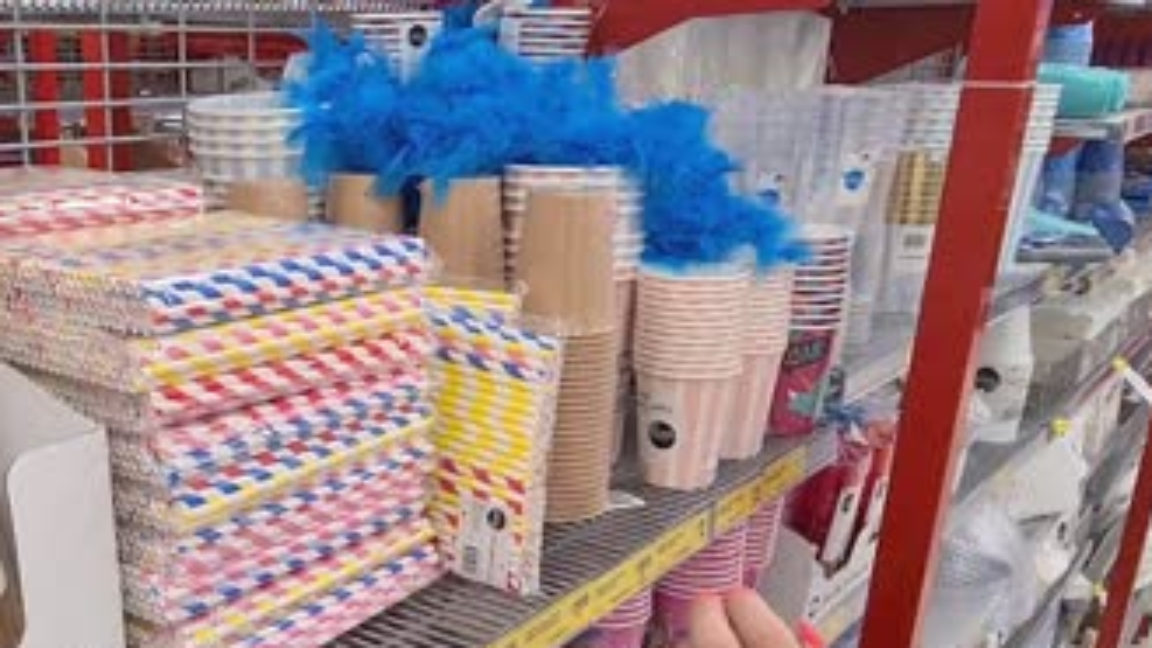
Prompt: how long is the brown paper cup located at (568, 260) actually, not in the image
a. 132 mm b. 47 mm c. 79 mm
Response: c. 79 mm

